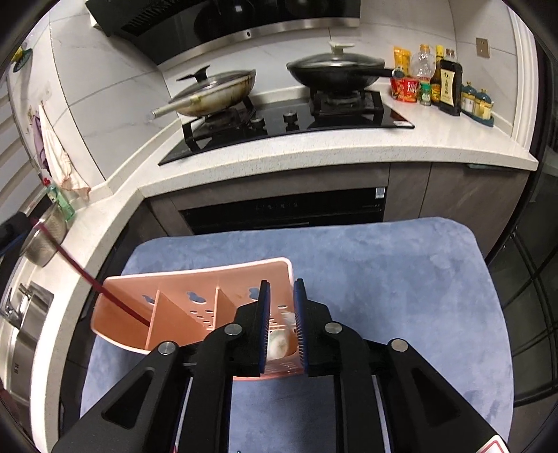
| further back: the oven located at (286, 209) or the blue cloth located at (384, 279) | The oven |
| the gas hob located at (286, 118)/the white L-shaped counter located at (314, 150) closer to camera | The white L-shaped counter |
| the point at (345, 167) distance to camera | 46 cm |
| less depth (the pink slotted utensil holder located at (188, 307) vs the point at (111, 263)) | The pink slotted utensil holder located at (188, 307) |
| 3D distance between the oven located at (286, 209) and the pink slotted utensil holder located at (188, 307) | 43 cm |
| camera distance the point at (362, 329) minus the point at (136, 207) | -29 cm |
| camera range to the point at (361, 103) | 57 cm |
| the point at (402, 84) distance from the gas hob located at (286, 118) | 52 cm |
